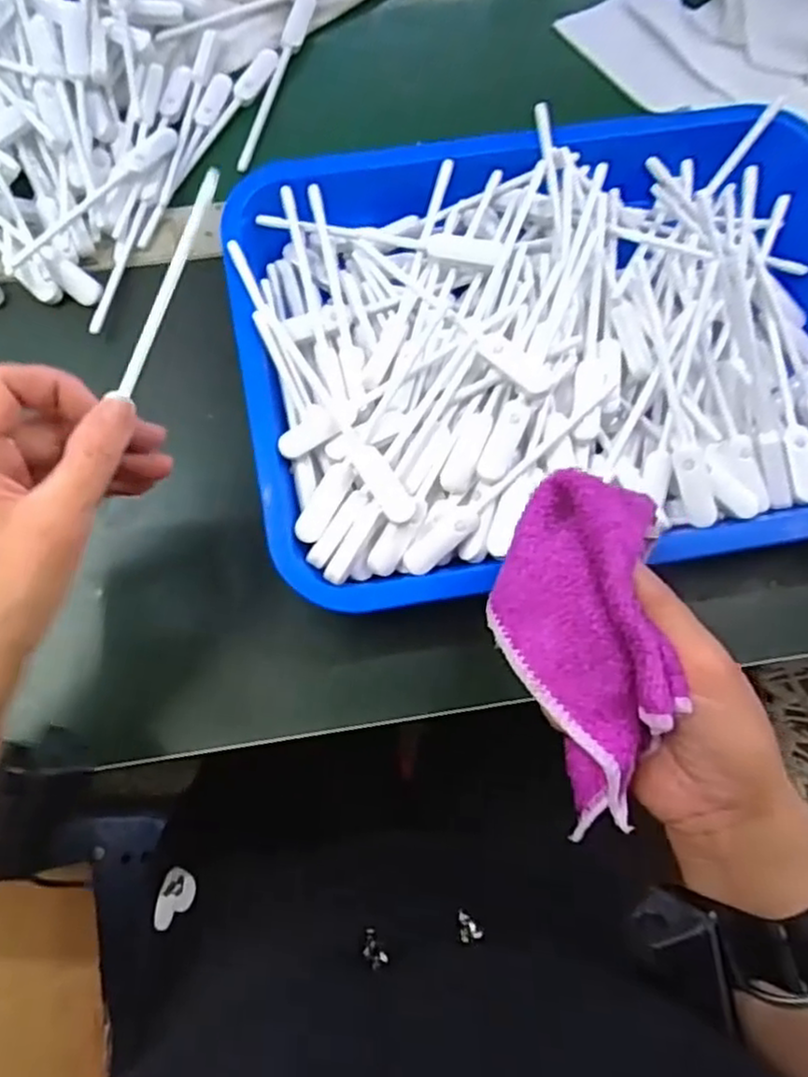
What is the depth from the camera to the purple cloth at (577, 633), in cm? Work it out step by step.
Opposite edges: (556, 471), (620, 830)
Physical size across the view ≈ 15.8 cm
Size in pixels = √((620 − 556)² + (830 − 471)²) = 365 px
Focal length ≈ 710 px
Depth = focal length × physical size / size in pixels = 710 × 15.8 / 365 = 30.7 cm
